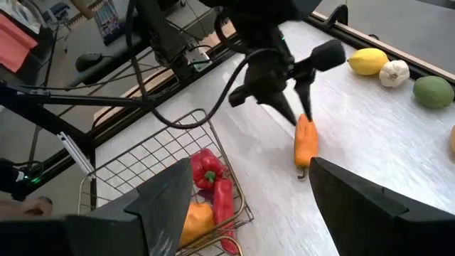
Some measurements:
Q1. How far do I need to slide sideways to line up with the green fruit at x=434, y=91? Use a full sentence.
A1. Relative to the jaws, the side-to-side position of the green fruit at x=434, y=91 is 32.6 centimeters to the right.

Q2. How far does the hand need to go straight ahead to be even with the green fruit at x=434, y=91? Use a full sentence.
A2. In the gripper's forward direction, the gap from the tips to the green fruit at x=434, y=91 measures 28.2 centimeters.

